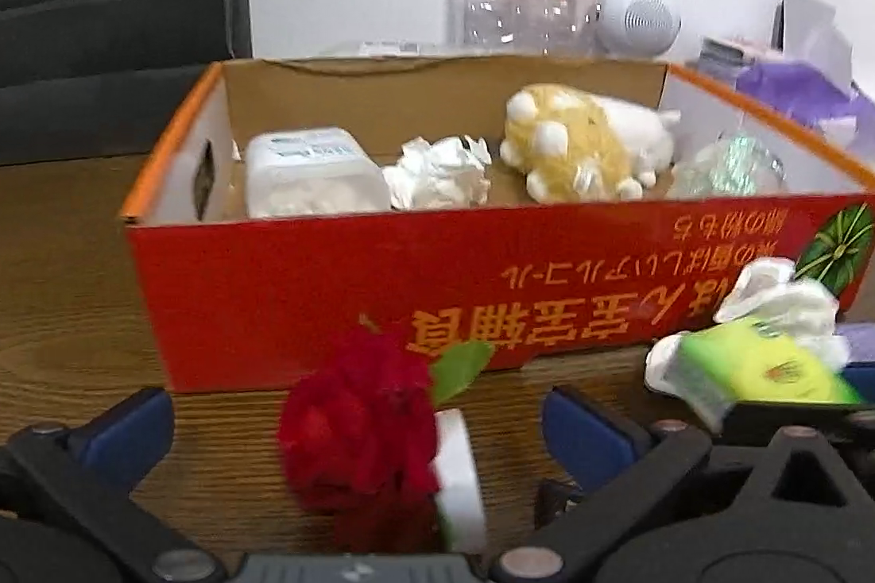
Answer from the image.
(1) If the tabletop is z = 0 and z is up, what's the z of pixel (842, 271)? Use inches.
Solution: 1.2 in
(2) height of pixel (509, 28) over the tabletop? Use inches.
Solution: 2.8 in
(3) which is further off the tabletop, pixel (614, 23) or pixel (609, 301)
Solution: Pixel (614, 23)
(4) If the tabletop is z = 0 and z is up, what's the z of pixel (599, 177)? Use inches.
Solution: 1.3 in
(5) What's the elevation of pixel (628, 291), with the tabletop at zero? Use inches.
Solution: 1.3 in
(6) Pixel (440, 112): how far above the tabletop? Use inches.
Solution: 1.2 in
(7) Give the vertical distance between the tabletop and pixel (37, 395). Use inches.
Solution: 0.0 in
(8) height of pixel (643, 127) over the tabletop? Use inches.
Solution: 1.6 in
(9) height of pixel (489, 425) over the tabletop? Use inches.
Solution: 0.0 in
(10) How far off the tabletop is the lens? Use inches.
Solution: 5.9 in
